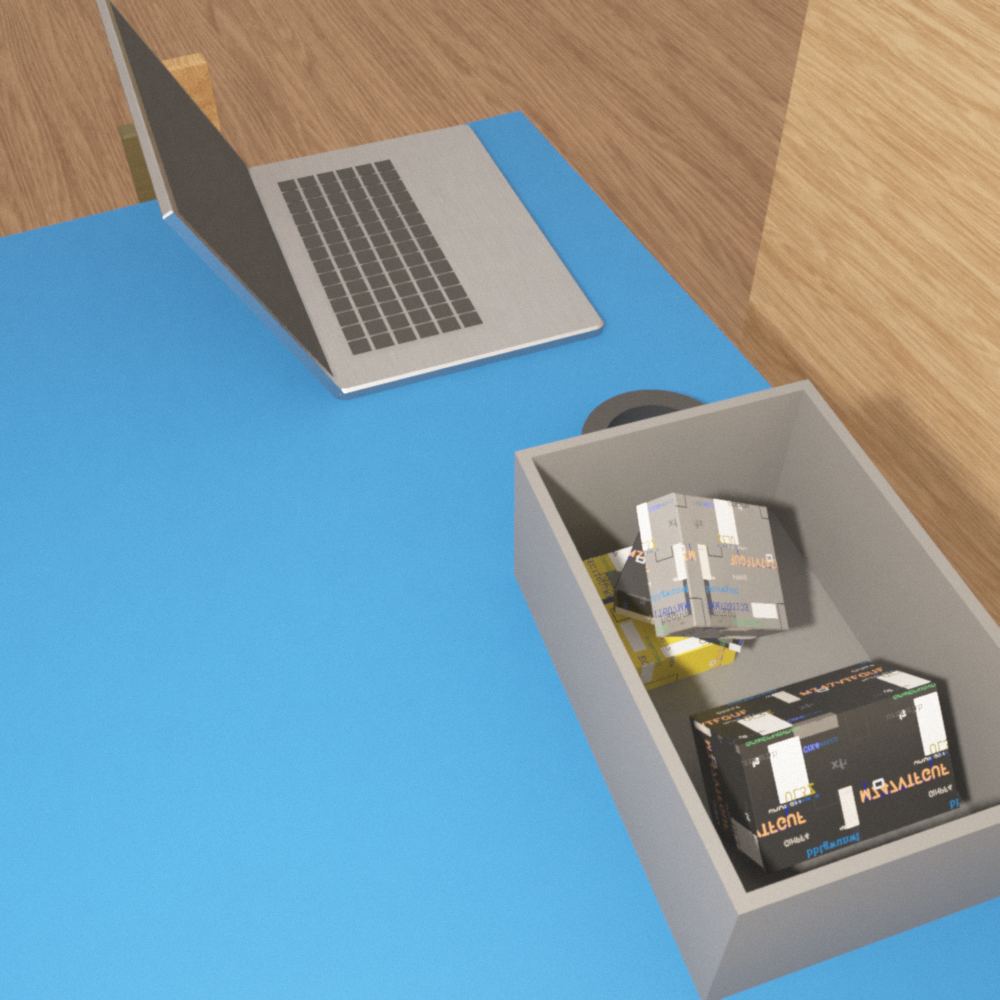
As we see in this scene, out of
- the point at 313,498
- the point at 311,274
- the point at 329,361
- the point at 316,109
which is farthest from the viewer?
the point at 316,109

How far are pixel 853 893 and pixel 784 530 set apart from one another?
31.4 cm

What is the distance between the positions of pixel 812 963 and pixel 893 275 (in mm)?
885

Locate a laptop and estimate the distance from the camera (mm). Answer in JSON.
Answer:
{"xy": [357, 241], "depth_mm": 1014}

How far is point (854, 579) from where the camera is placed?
2.374 feet

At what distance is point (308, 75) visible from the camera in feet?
9.65

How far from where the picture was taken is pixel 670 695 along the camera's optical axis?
71.2 centimetres

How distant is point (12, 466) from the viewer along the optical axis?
85.0cm

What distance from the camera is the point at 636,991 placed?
59.6cm

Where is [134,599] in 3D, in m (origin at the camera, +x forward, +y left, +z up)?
(0.768, 0.246, -0.067)

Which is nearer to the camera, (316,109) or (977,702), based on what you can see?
(977,702)

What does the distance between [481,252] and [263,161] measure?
184.8 centimetres

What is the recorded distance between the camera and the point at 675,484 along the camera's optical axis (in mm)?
754

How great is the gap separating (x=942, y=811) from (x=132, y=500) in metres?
0.57

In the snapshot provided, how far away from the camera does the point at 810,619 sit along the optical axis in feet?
2.46

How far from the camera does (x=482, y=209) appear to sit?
3.436 feet

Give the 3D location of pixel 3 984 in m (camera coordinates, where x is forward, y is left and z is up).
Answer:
(0.600, 0.262, -0.255)
